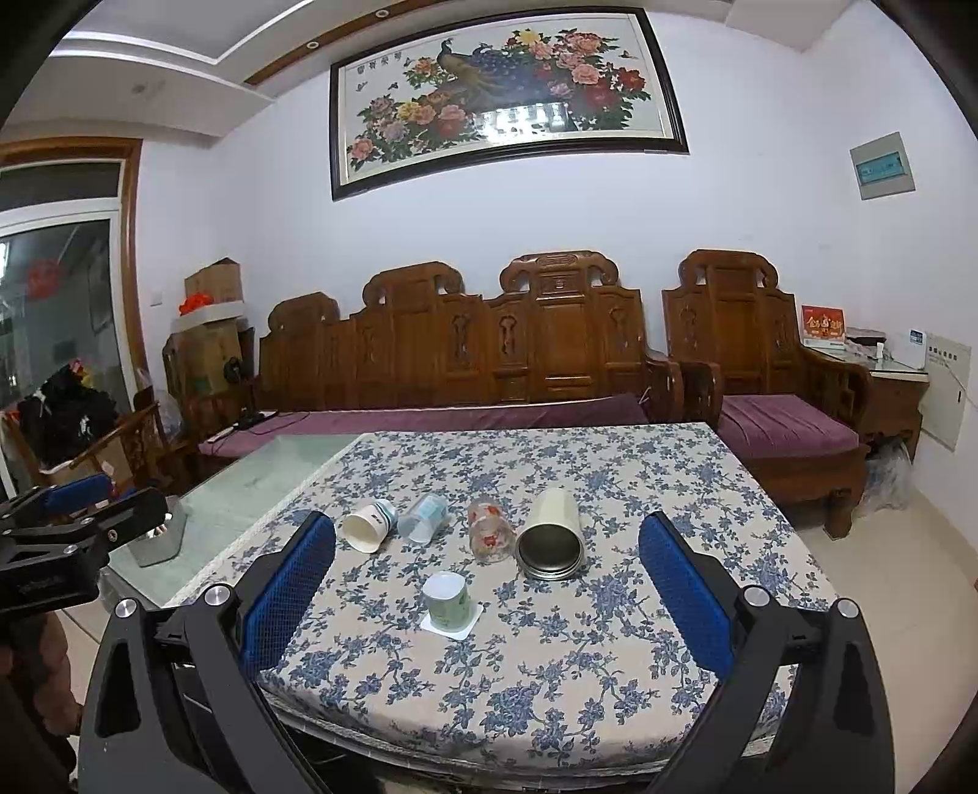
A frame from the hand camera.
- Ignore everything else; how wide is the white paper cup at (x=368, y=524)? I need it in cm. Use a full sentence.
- Edge to edge, the white paper cup at (x=368, y=524) spans 6.3 centimeters.
